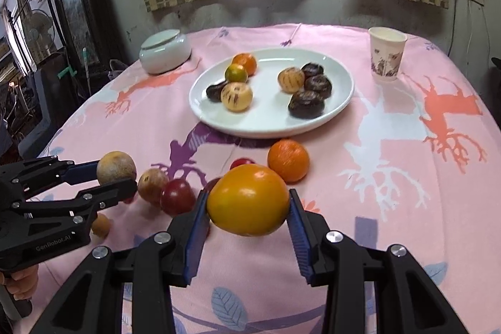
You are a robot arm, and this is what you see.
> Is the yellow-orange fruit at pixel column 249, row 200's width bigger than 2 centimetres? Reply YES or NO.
YES.
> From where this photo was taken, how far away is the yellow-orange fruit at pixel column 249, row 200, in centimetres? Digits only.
9.6
